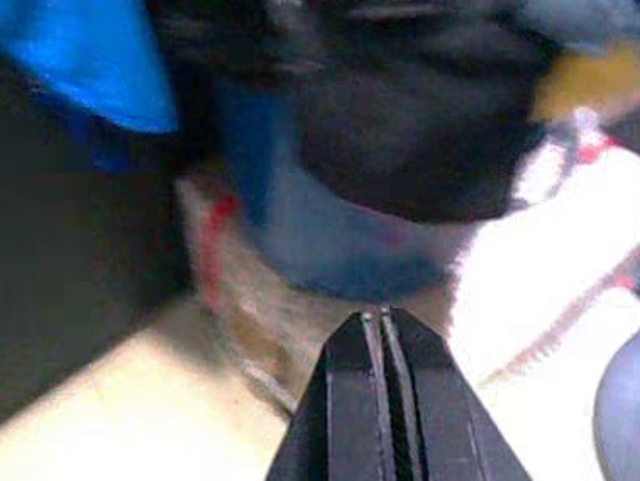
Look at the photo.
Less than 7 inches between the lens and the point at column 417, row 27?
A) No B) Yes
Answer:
A)
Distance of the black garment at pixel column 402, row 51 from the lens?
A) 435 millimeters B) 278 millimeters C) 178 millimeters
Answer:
B)
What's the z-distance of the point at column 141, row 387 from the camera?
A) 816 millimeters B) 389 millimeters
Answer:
A)
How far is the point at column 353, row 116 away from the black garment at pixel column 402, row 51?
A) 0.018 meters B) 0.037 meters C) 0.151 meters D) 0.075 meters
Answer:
B)
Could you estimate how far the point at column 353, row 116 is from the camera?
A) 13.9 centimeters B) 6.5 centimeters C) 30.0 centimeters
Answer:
C)
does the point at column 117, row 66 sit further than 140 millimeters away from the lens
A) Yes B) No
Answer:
A)
